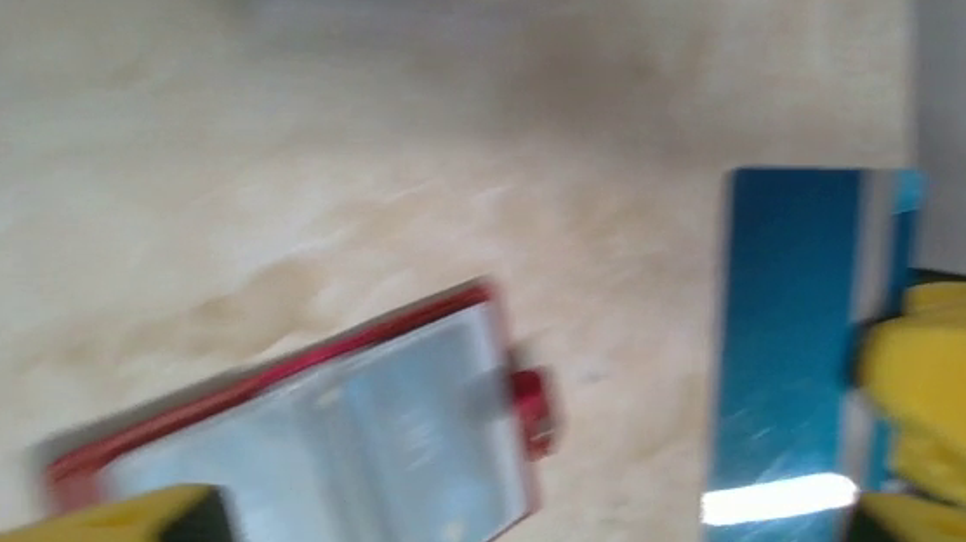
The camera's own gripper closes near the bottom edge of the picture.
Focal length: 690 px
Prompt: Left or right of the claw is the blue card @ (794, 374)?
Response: For the blue card @ (794, 374), it's right.

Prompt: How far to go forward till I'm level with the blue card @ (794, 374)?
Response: 0.048 metres ahead.

